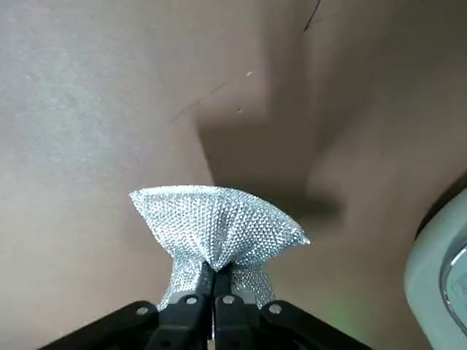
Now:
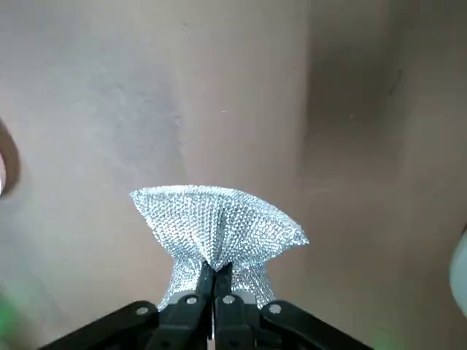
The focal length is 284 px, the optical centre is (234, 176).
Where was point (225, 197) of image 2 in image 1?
moved
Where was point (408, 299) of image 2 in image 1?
[361, 305]
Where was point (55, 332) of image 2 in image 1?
out of view
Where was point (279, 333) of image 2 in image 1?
on the gripper
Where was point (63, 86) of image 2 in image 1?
out of view
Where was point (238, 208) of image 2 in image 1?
moved
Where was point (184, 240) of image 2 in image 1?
moved
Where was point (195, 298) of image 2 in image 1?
on the gripper
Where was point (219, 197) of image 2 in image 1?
moved
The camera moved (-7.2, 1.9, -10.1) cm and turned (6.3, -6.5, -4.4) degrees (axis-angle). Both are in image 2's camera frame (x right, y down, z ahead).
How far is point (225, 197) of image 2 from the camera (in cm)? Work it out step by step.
In image 1: it moved, so can't triangulate
Depth by eye ≈ 14.4 cm
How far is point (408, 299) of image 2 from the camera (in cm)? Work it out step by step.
In image 1: (361, 305)
Lens distortion: small
Corrected for the turn = (361, 305) rotated by (-6.3, 6.5, 4.4) degrees = (399, 366)
Disparity in y = 366 - 299 = 67 px
Pixels from centre = 366 - 176 = 190 px
Depth = (focal length · move down - pixels from centre · move ahead) / disparity = (284 · 1.9 - 190 · (-10.1)) / 67 = (539.6 - (-1919)) / 67 = 2458.6 / 67 = 36.7 cm
